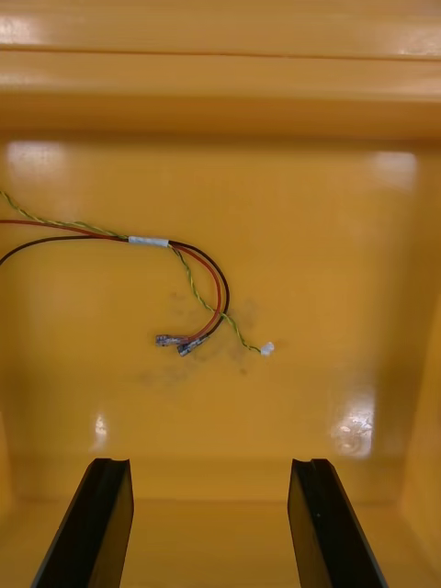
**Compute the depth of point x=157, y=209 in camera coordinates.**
21.9cm

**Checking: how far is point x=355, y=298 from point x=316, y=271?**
3.2cm

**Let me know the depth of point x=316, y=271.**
23.1cm

